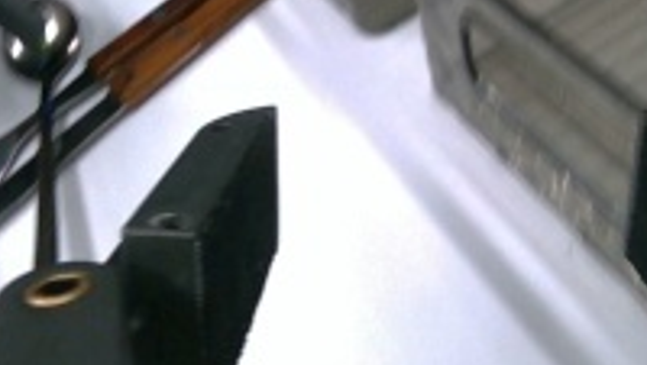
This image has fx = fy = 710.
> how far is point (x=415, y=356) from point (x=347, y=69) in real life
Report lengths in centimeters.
about 12.0 centimeters
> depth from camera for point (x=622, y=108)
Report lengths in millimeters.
about 143 millimeters
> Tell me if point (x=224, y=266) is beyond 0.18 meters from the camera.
no
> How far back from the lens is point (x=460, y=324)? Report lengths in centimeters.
about 20.5 centimeters
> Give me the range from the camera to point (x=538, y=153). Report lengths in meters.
about 0.201 meters
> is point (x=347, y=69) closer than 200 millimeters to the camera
no
